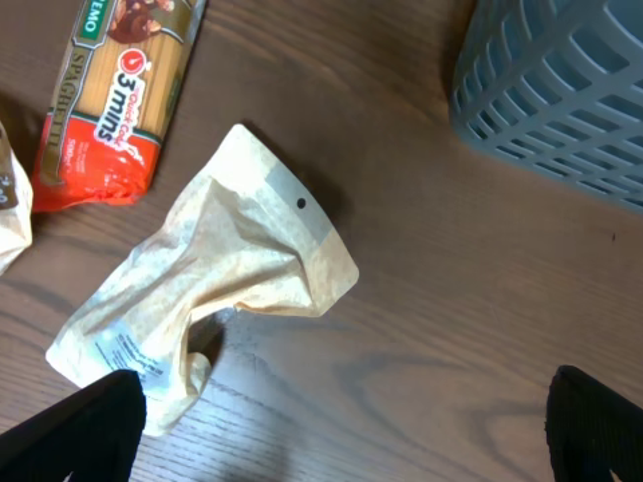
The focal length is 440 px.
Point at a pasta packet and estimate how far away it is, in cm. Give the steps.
Position in the image: (133, 34)
Edge pixels: (58, 87), (169, 120)
Apparent size = √((169 − 58)² + (120 − 87)²) = 116 px
Real size ≈ 7.8 cm
Distance = focal length × real size ÷ apparent size = 440 × 7.8 ÷ 116 = 29.6 cm
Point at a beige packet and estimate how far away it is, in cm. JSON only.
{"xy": [245, 252], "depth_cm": 29.9}
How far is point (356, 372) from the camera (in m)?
0.344
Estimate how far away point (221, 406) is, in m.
0.333
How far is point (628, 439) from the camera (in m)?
0.070
